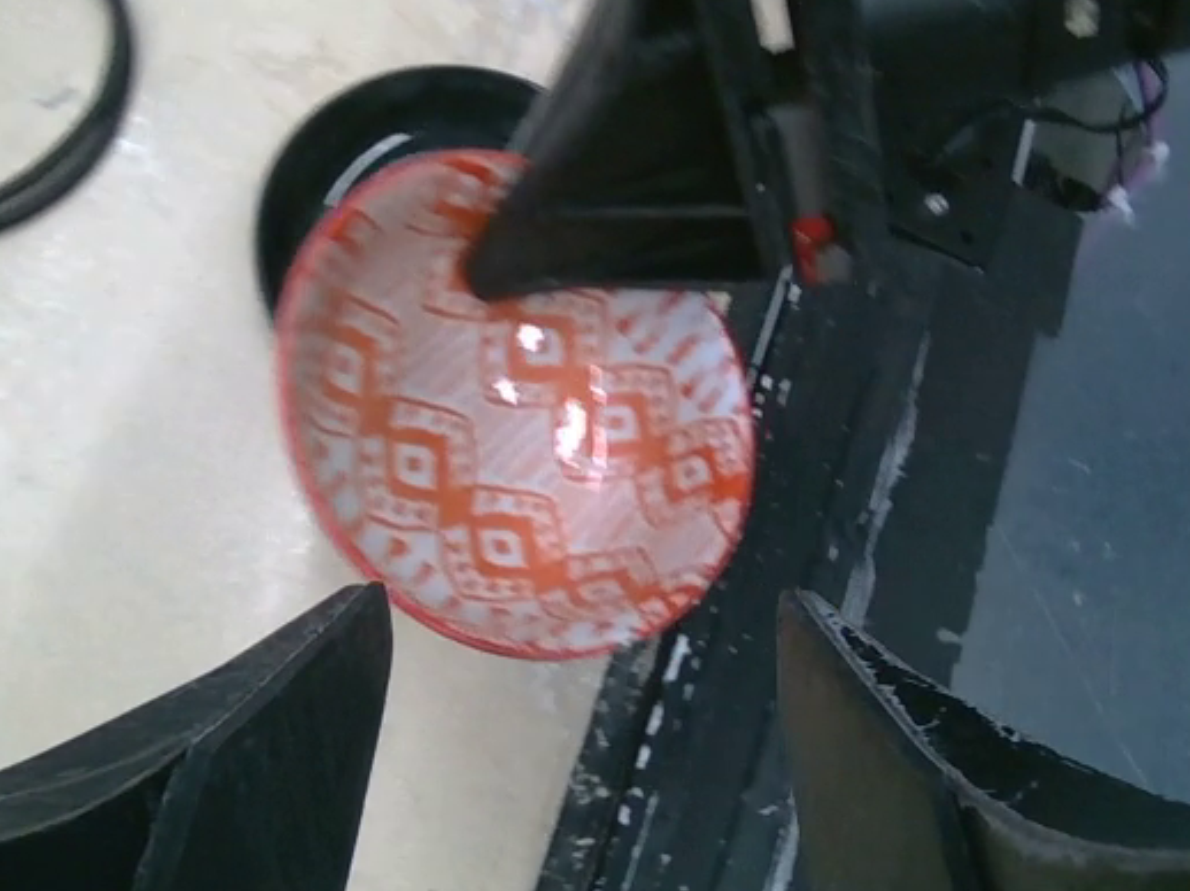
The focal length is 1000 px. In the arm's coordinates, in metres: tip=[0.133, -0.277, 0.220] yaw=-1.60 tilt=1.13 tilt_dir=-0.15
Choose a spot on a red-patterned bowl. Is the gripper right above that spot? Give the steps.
Red-patterned bowl: at (520, 432)
Going straight down, the gripper lands at: (453, 673)
Gap right in the image ≈ 0.005 m
Gap up in the image ≈ 0.058 m
Image right, in the arm's axes = (cos(yaw), sin(yaw)) = (cos(-1.60), sin(-1.60)) = (-0.029, -1.000)
Image up, in the arm's axes = (-sin(yaw), cos(yaw)) = (1.000, -0.029)
Move = gap right × image right + gap up × image up = 0.005 × (-0.029, -1.000) + 0.058 × (1.000, -0.029) = (0.058, -0.007) m
Target = tip + move = (0.133, -0.277) + (0.058, -0.007) = (0.191, -0.284) m
Distance to move = √(0.058² + (-0.007)²) = 0.058 m
Lined up (within 0.02 m)? 0.058 ≥ 0.02, so no
